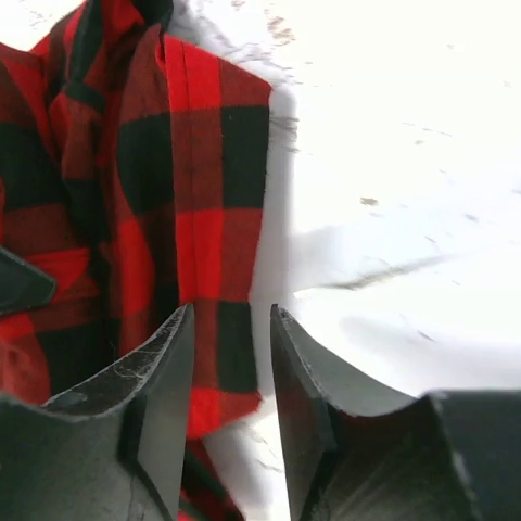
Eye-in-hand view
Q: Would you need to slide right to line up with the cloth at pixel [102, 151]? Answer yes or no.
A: no
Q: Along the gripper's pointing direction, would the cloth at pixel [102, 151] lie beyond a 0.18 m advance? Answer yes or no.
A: no
